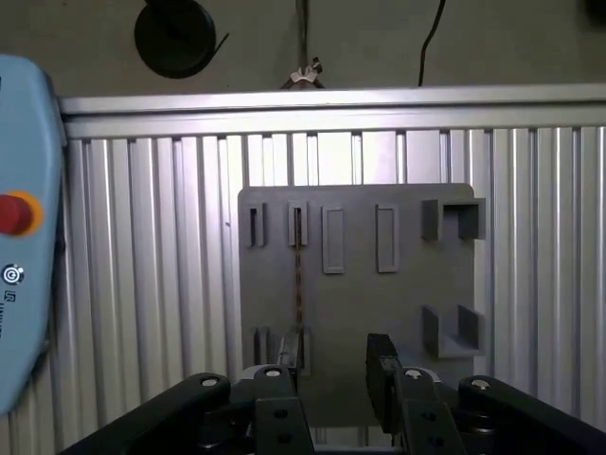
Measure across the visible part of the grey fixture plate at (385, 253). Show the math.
Physical span ≈ 21.3 cm
Edges: (361, 186), (365, 424)
Span in the image = √((365 - 361)² + (424 - 186)²) = 238 px
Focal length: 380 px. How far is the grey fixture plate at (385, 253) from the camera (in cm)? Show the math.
Depth = focal length × physical span / span in the image = 380 × 21.3 / 238 = 34.0 cm
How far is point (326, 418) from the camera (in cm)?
33.5
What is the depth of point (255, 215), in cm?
30.9
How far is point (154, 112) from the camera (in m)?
0.326
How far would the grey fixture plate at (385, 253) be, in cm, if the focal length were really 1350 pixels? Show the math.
Depth = focal length × physical span / span in the image = 1350 × 21.3 / 238 = 120.8 cm
